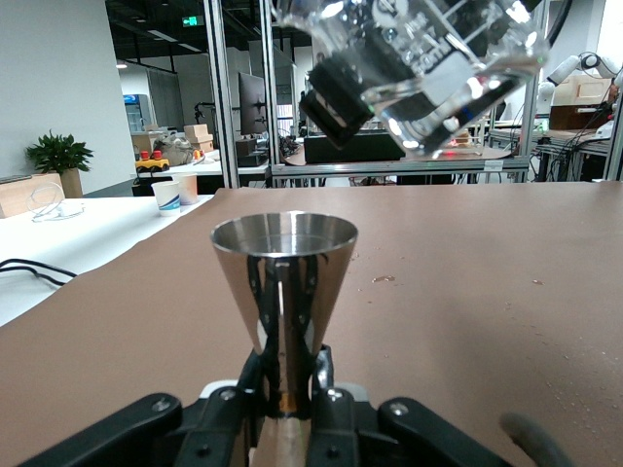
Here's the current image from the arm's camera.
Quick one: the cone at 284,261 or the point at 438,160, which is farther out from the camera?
The point at 438,160.
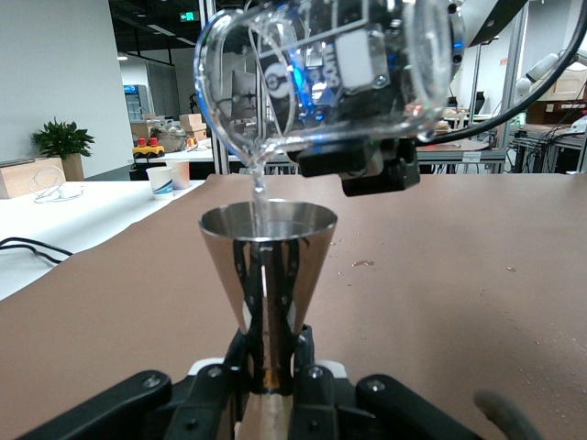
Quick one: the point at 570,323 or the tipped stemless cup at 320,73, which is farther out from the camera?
The point at 570,323.
